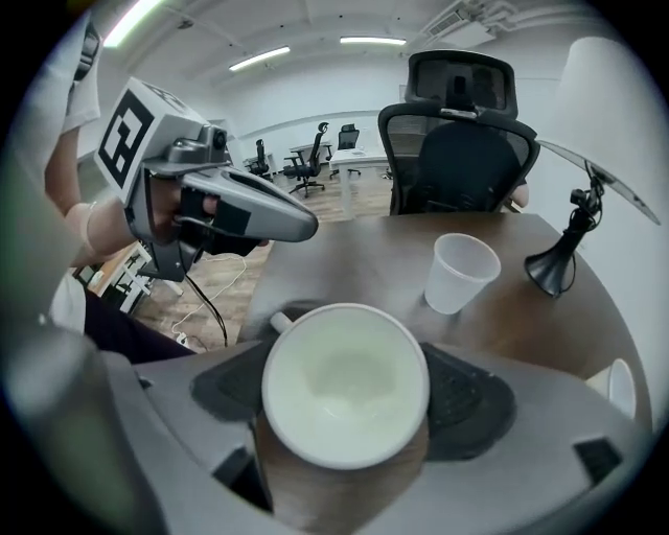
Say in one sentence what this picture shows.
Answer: A gripper's jaws are around a white cup at a brown table in an office, with a second handheld gripper device on the left.
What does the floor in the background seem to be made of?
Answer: Wood or wood-look planks
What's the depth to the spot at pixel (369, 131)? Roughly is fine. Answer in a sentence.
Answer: The spot at pixel (369, 131) sits about 335 cm away.
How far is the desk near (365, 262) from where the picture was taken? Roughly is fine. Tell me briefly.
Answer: Maybe 25 cm.
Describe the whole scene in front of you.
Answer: You are at a dark brown table in a bright office, with a pale cup between your gripper's jaws and a translucent cup and a lamp further along the table. On the left, someone's arm is beside another gray gripper device with a black-and-white marker on it. Behind the table are black office chairs, white desks and white walls under ceiling lights.
